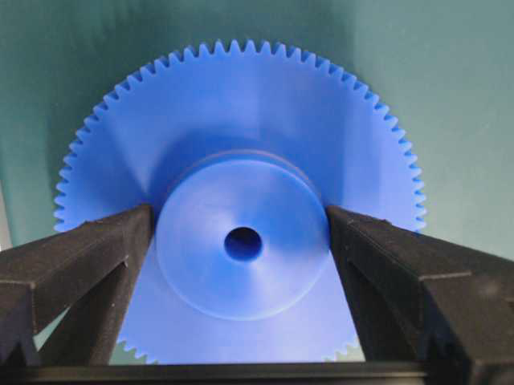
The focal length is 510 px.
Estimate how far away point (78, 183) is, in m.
0.163
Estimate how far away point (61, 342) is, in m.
0.127
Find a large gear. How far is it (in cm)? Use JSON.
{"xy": [242, 233], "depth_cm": 17.0}
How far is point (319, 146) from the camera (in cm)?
16.3
